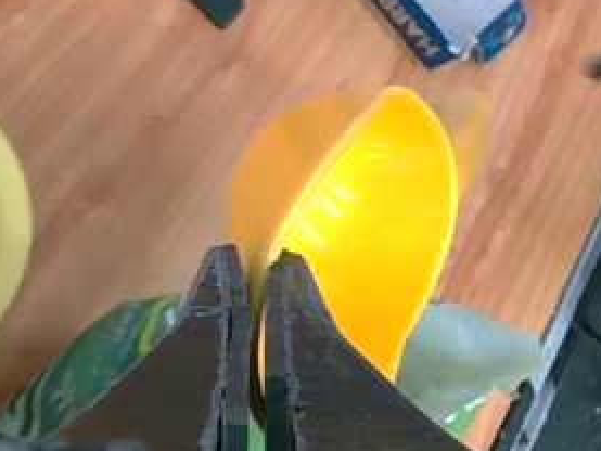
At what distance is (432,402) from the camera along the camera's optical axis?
28.2cm

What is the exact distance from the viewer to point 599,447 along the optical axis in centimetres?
57.2

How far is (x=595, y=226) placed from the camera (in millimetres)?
614

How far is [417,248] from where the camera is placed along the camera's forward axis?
0.185 metres

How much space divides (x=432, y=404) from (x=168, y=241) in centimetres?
23.8

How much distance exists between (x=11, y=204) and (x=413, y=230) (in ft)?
0.769

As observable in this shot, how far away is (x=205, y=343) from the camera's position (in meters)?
0.102

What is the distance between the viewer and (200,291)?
123 millimetres

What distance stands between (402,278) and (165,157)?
330mm

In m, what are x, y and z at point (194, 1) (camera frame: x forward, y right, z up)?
(0.522, -0.061, 0.128)

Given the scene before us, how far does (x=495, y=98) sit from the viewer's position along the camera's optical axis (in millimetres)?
603

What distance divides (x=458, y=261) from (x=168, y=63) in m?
0.206

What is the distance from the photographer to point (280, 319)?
112 millimetres

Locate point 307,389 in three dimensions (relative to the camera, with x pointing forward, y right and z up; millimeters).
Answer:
(92, 0, -16)

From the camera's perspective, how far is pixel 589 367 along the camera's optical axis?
1.915 ft

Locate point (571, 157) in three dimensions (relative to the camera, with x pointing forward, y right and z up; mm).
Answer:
(619, 176, 46)
